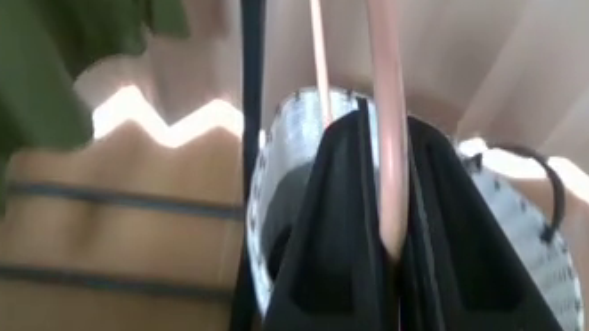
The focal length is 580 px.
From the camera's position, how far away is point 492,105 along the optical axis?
113.2 centimetres

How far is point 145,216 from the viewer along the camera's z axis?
1130mm

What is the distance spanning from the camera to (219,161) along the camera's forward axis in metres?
1.206

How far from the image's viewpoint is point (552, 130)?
1.175 m

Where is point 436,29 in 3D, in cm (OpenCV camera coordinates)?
(23.9, -22.7, 95.8)

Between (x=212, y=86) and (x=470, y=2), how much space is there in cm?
52.3

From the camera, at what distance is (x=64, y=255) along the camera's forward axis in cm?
108.5

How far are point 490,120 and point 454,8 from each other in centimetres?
34.8

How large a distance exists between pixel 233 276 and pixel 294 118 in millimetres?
405

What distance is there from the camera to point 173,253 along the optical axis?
111.4 cm

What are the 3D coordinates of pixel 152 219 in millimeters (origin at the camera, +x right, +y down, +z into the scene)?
(-266, 104, 1130)

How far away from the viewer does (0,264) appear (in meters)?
1.067

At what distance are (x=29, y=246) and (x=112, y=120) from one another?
28.1 centimetres

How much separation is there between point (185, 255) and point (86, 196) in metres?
0.219

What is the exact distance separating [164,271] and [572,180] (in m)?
0.882

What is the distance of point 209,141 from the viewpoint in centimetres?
121.7

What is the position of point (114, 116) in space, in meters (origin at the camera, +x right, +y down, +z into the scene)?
(-0.353, -0.096, 1.188)

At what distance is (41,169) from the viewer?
1.145 meters
